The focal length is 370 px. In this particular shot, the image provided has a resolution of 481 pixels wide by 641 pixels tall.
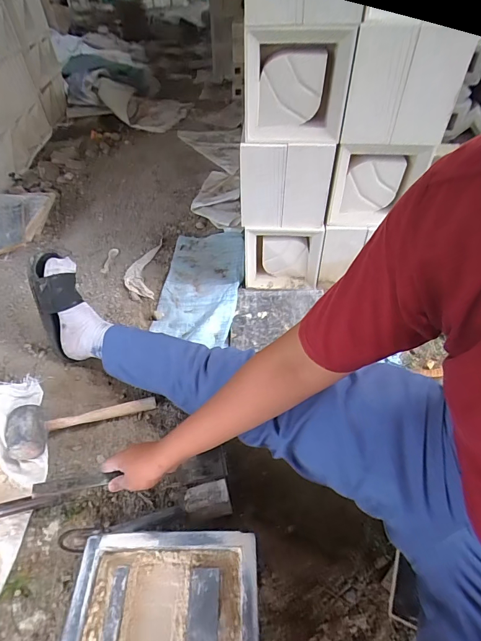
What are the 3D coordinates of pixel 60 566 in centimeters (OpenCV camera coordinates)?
(-30.0, 41.1, 61.2)

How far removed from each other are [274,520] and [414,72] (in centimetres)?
89.6

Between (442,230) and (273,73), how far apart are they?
0.694m

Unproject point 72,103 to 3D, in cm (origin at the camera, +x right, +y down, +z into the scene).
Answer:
(-94.7, -122.2, 206.5)

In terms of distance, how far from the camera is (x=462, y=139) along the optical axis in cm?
95.1

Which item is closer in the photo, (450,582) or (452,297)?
(452,297)

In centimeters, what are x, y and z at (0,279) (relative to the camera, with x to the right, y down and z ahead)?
(-75.4, -12.8, 115.6)

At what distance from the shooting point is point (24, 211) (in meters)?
1.267

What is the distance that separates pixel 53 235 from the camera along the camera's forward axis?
1319 mm

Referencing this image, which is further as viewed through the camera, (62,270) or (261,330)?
(261,330)

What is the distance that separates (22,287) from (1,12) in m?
1.044

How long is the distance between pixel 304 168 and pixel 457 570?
78.8 cm

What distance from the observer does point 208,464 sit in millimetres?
691

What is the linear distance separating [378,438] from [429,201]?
34.7cm

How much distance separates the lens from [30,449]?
0.722m

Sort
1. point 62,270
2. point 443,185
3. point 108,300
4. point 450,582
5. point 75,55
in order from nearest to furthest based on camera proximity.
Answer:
point 443,185 → point 450,582 → point 62,270 → point 108,300 → point 75,55

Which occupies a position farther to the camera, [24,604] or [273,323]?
[273,323]

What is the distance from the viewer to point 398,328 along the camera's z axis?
34.4cm

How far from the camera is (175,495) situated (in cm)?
69.7

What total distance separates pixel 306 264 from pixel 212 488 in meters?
0.658

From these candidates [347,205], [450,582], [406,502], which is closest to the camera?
[450,582]

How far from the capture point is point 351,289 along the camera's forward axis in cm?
35.9

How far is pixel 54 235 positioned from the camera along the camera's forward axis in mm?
1319
